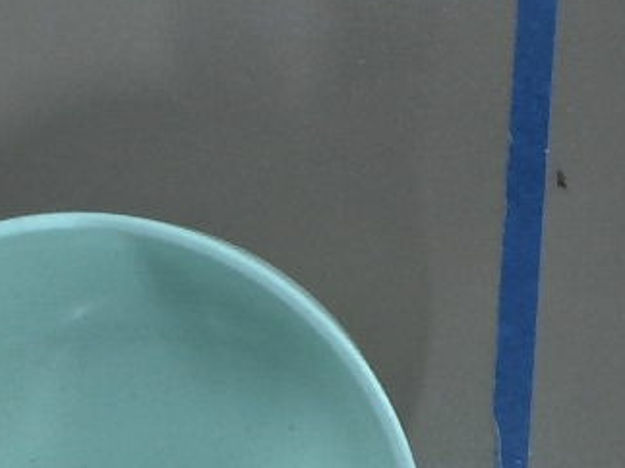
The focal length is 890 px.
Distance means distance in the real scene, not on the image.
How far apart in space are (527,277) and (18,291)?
0.399 ft

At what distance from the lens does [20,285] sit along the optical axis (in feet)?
0.679

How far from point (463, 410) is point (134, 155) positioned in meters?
0.107

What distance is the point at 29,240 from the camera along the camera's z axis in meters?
0.185

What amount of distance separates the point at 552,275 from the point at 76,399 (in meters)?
0.125

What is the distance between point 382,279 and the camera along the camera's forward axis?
231 millimetres

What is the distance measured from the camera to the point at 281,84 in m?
0.227

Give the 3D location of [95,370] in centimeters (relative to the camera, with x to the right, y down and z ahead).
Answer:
(-5.4, 3.4, 23.6)

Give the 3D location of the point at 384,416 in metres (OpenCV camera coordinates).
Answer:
(0.014, 0.036, 0.181)

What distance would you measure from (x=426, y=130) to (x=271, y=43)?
4.5 centimetres

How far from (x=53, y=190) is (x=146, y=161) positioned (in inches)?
1.01

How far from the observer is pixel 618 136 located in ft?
0.715

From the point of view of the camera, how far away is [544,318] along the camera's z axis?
22.7cm

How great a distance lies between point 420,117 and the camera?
0.733ft

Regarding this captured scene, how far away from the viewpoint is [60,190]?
0.782ft

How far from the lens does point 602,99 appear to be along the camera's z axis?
217 mm

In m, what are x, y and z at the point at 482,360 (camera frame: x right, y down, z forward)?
(0.044, 0.033, 0.231)

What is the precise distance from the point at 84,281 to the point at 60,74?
0.188 feet
